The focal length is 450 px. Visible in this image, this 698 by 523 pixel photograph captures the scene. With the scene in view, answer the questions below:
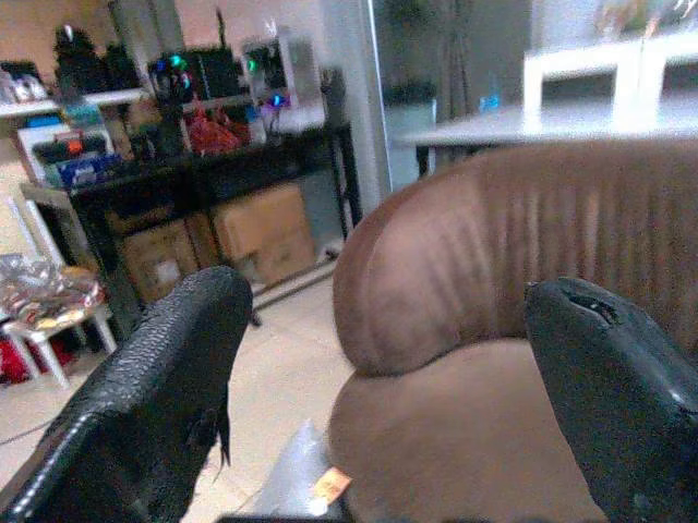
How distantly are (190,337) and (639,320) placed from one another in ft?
0.239

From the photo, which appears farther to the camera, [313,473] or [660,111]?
[660,111]

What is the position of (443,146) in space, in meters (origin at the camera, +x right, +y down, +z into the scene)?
(0.246, -0.306, 1.194)

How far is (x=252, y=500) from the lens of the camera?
108.0 cm

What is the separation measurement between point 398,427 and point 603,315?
0.667m

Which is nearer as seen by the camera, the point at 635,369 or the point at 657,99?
the point at 635,369

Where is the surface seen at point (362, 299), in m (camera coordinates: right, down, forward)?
(0.020, 0.069, 0.798)

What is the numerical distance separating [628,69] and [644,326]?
5.452ft

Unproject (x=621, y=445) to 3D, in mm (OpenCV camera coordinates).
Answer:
(41, 28, 68)

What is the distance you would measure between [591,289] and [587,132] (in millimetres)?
1050

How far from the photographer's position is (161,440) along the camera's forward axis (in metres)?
0.064

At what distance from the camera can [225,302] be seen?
0.275ft

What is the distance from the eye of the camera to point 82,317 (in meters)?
1.601

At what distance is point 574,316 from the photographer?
0.080 metres

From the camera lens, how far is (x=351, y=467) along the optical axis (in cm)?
66.1

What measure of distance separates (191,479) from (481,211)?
864 millimetres

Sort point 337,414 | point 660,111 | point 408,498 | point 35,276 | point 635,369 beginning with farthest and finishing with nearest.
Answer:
1. point 35,276
2. point 660,111
3. point 337,414
4. point 408,498
5. point 635,369

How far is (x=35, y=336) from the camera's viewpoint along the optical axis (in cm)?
152.6

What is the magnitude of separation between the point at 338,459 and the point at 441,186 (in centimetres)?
54.3

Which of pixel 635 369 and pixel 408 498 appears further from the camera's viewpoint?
pixel 408 498

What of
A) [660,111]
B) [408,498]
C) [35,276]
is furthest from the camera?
[35,276]

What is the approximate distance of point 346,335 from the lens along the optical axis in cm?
82.3

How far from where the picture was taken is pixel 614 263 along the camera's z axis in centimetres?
78.4
